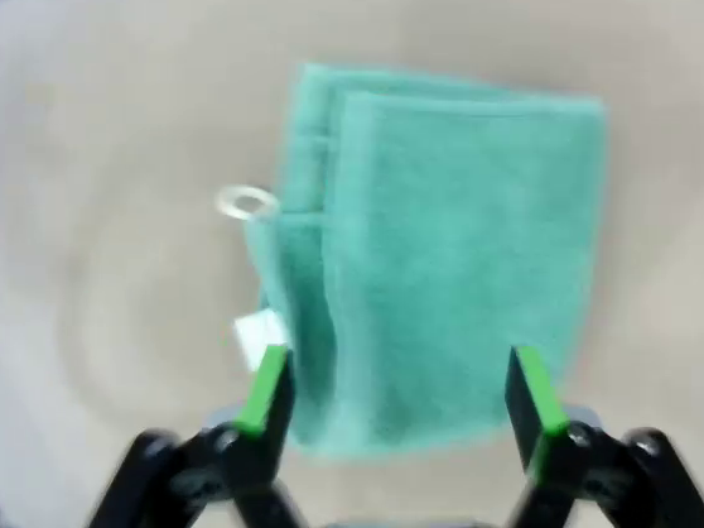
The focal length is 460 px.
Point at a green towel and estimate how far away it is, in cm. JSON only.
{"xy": [439, 263], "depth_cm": 25.1}
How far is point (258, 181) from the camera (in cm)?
26.3
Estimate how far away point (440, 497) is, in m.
0.298
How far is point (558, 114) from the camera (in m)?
0.237
